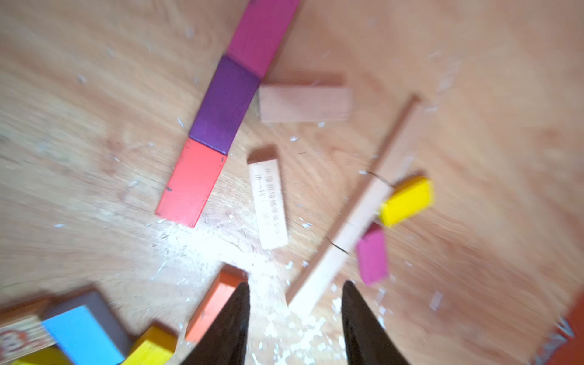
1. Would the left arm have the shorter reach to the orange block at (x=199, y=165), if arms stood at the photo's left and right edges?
Yes.
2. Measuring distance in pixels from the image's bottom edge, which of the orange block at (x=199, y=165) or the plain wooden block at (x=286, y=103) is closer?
The orange block.
